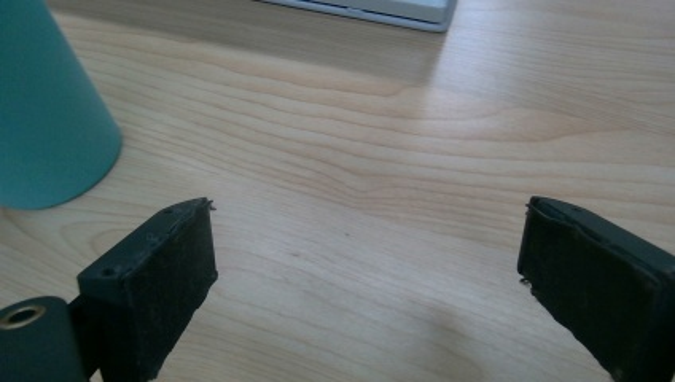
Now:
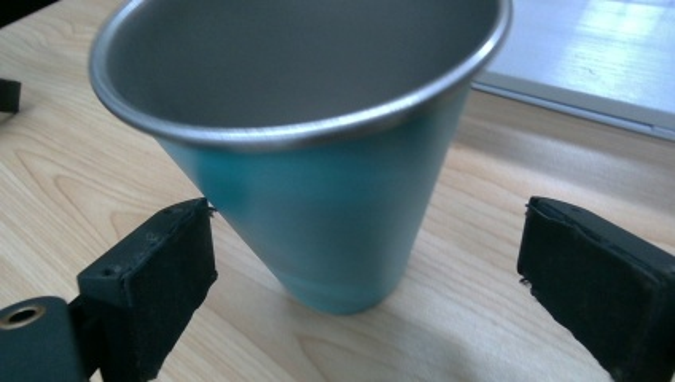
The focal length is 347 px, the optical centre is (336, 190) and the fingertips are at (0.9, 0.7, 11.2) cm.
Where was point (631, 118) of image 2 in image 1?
[323, 1]
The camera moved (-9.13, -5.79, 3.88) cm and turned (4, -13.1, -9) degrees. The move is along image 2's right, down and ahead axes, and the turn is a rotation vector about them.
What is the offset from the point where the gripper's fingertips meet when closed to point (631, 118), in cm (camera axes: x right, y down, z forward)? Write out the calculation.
Match in image 1: (323, 1)
Lens distortion: small
Without the rotation = (323, 1) rotated by (-4, 13.1, 9) degrees = (430, 33)
Parallax in x = 430 − 631 = -201 px
Pixels from centre = 430 − 336 = 94 px
Depth = (focal length × move right − pixels from centre × move ahead) ÷ parallax = (347 × (-9.13) − 94 × 3.88) ÷ (-201) = (-3168.11 − 364.72) ÷ (-201) = -3532.83 ÷ (-201) = 17.6 cm
Right of the camera = (x − centre x) × depth ÷ focal length = (631 − 336) × 17.6 ÷ 347 = 15.0 cm
Down from the camera = (y − centre y) × depth ÷ focal length = (118 − 190) × 17.6 ÷ 347 = -3.7 cm
Offset = (right, down, depth) − fingertips = (15.0, -3.7, 17.6) − (0.9, 0.7, 11.2) = (14.1, -4.4, 6.4) cm
Between the fingers? no
